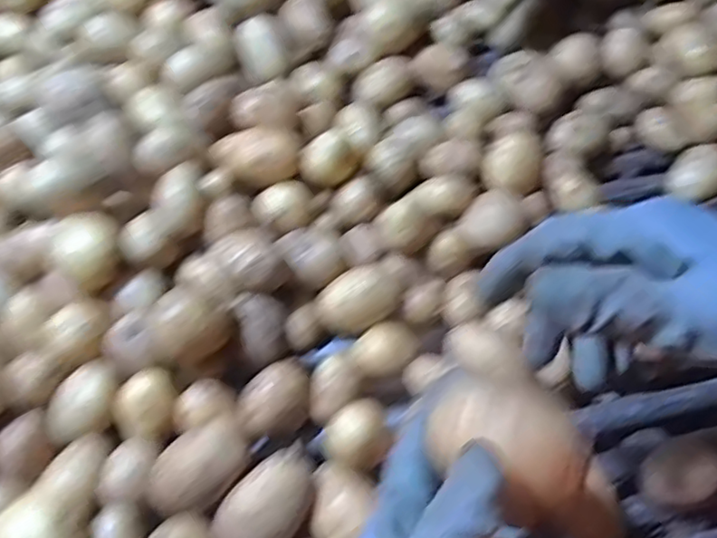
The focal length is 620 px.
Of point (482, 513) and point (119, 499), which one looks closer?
point (482, 513)

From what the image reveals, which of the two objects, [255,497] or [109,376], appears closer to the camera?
[255,497]

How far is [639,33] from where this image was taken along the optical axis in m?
0.560

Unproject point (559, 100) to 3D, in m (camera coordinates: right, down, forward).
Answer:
(0.182, -0.152, 0.557)

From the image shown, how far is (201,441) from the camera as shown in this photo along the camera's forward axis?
0.376 metres

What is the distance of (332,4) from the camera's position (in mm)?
593

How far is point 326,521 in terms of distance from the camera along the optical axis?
375mm

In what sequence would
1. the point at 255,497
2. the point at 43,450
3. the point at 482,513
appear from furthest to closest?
the point at 43,450 > the point at 255,497 > the point at 482,513

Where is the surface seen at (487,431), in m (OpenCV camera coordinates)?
(0.054, 0.068, 0.257)

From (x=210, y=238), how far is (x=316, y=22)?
9.53 inches

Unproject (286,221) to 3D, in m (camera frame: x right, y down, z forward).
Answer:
(-0.056, -0.037, 0.481)

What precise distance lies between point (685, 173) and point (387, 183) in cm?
25.1

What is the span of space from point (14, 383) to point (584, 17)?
1.926ft

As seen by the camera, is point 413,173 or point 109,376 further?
point 413,173

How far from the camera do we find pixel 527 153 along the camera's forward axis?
508 mm

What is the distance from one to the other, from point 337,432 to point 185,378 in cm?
12.0

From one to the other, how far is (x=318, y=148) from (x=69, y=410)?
0.252 meters

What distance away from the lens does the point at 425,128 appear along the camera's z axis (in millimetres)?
535

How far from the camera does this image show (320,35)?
571 millimetres

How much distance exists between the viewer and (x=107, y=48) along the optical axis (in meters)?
0.553

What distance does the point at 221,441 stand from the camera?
1.250ft

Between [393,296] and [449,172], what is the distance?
0.137 m

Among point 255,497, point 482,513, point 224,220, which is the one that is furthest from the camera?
point 224,220
